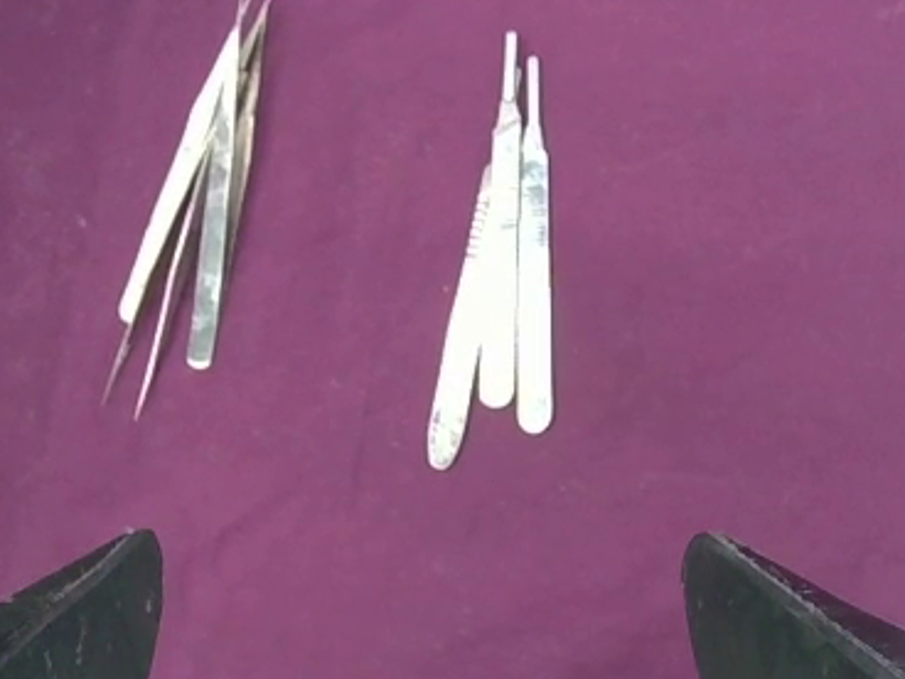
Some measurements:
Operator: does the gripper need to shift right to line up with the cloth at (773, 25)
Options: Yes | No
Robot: Yes
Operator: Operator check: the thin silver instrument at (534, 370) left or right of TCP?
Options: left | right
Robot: right
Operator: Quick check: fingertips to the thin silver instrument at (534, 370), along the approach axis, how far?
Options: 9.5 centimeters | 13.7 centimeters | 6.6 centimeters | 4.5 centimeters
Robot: 13.7 centimeters
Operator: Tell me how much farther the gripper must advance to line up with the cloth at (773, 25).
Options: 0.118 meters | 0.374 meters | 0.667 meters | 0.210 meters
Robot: 0.210 meters
